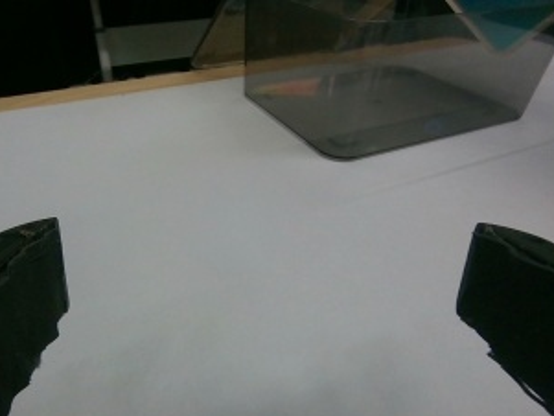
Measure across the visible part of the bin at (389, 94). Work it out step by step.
Physical size ≈ 25.7 cm
Opposite edges: (245, 80), (540, 80)
Apparent size = 540 − 245 = 295 px
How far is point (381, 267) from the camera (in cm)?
21.7
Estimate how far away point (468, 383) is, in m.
0.165
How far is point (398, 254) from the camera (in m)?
0.225
